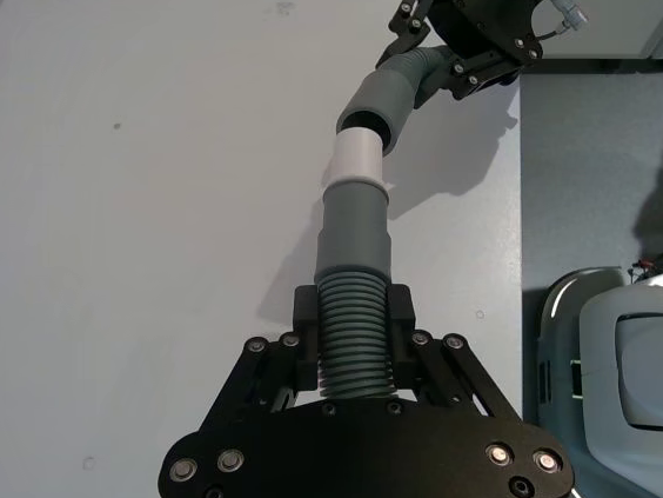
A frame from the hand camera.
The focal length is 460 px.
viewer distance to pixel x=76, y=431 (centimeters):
28
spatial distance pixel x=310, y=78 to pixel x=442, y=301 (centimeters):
20
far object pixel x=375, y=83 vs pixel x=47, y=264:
pixel x=47, y=264
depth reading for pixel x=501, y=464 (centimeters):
10
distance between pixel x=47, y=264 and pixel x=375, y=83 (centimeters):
26
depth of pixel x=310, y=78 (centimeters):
35
